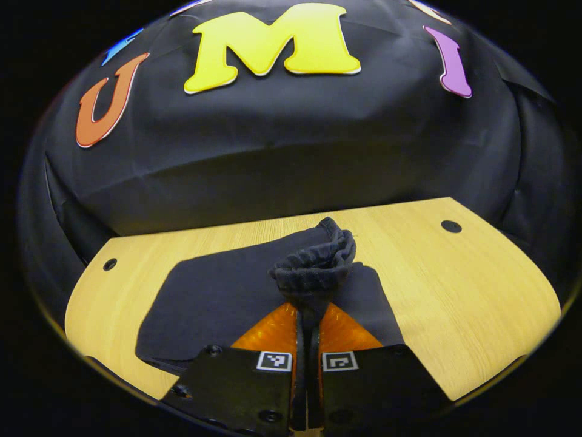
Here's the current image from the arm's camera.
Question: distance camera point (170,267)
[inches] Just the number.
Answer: 13.2

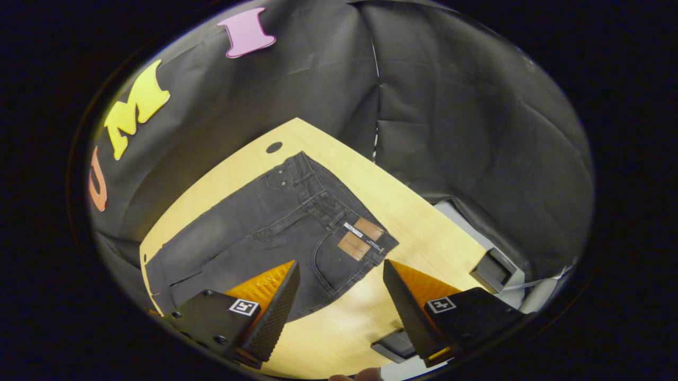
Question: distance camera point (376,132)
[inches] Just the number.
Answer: 35.1

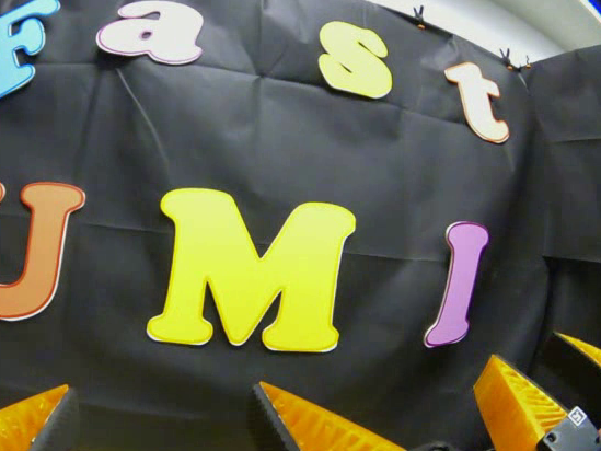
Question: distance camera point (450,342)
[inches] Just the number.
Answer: 29.8

